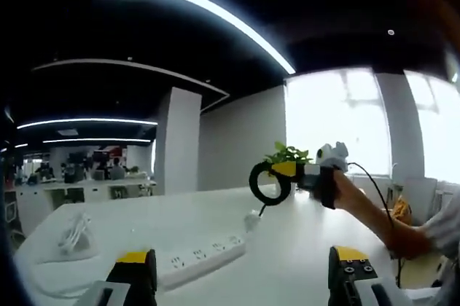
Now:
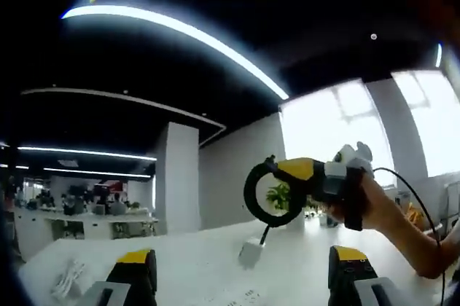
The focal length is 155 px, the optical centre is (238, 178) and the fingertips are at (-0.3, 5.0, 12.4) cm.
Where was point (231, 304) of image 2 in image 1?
[215, 244]
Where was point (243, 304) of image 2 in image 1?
[226, 246]
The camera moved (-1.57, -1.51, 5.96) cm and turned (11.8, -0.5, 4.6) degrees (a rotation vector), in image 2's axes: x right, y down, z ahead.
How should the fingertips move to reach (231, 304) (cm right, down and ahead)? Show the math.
Same point in image 1: (215, 244)
Lens distortion: too large to triangulate
Depth: about 18.6 cm
Right of the camera: about -1.2 cm
Down from the camera: about 20.0 cm
From the fingertips = (right, down, depth) - fingertips = (-1.2, 20.0, 18.6) - (-0.3, 5.0, 12.4) = (-0.9, 15.0, 6.2) cm
If I closed now, would that point be between the fingertips? no
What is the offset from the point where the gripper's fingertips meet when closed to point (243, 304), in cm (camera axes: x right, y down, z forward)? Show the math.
Same point in image 1: (226, 246)
Lens distortion: too large to triangulate
Depth: about 18.7 cm
Right of the camera: about 0.8 cm
Down from the camera: about 20.3 cm
From the fingertips = (right, down, depth) - fingertips = (0.8, 20.3, 18.7) - (-0.3, 5.0, 12.4) = (1.1, 15.3, 6.3) cm
If I closed now, would that point be between the fingertips? no
